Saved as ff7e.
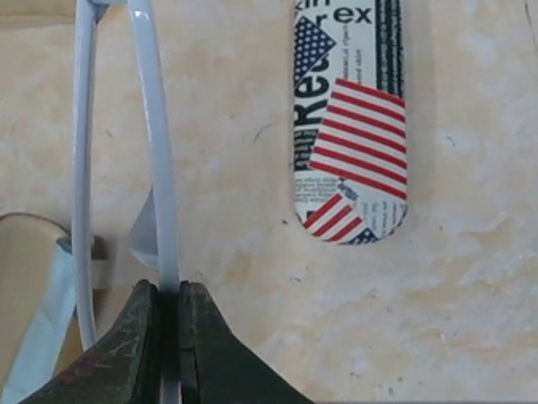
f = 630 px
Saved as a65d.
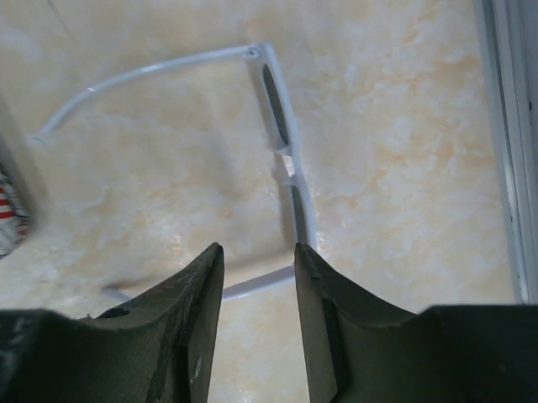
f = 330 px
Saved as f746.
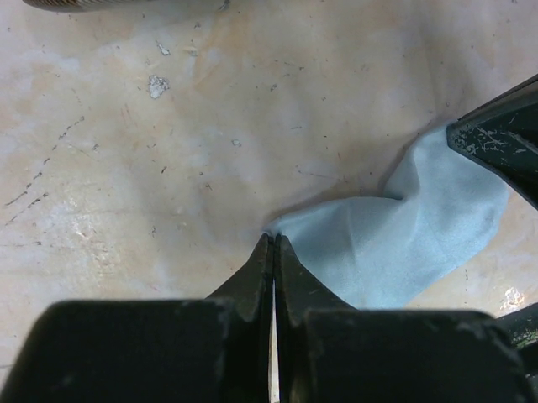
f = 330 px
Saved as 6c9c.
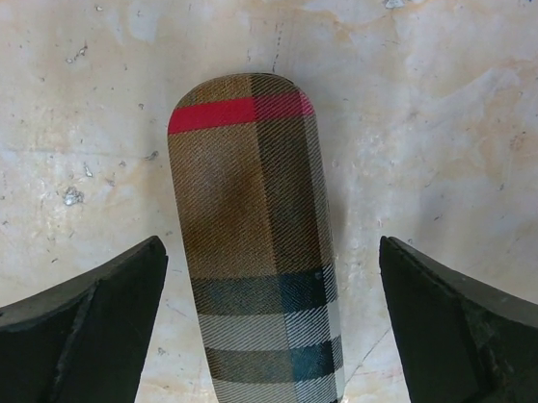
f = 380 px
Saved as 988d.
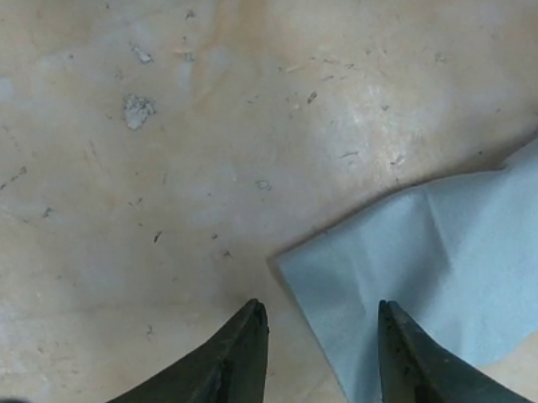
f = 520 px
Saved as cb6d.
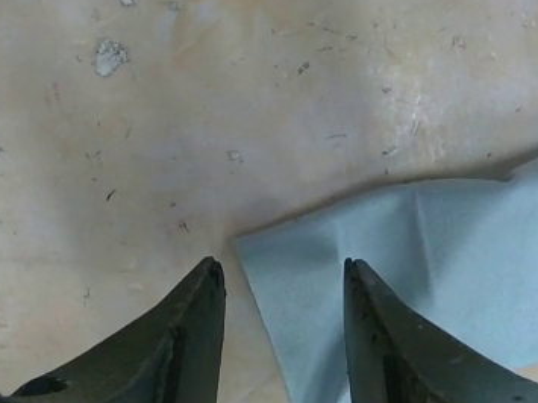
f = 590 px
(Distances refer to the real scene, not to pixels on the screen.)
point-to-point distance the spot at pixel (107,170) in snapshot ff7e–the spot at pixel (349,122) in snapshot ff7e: 16.1 centimetres
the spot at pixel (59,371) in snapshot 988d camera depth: 14.7 centimetres
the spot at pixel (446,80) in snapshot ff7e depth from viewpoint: 37.3 centimetres
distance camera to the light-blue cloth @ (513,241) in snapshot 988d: 15.9 centimetres
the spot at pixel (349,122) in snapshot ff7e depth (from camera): 34.0 centimetres
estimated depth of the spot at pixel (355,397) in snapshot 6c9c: 20.6 centimetres
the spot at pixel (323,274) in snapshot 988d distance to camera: 15.1 centimetres
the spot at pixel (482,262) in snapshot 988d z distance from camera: 15.5 centimetres
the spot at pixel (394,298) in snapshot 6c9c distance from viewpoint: 12.8 centimetres
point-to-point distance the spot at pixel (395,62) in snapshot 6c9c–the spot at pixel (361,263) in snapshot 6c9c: 9.7 centimetres
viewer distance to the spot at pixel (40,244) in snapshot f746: 13.8 centimetres
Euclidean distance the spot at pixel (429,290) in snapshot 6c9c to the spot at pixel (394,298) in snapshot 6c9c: 3.1 centimetres
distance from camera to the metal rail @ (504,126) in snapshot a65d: 25.2 centimetres
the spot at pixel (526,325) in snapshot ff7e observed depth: 33.9 centimetres
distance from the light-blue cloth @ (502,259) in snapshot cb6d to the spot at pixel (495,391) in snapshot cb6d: 9.7 centimetres
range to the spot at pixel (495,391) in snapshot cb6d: 7.0 centimetres
